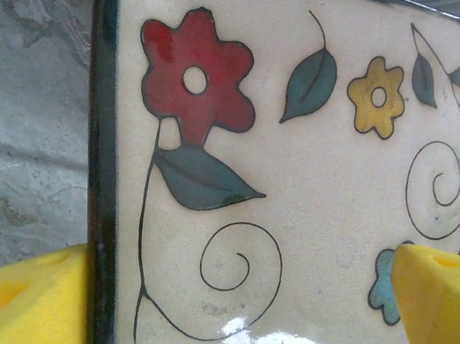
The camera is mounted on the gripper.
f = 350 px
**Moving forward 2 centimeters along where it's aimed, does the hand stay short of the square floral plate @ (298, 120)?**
Yes

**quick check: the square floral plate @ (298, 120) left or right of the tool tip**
Right

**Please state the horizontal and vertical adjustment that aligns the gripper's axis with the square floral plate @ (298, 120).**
Right by 1.5 centimeters, up by 2.6 centimeters

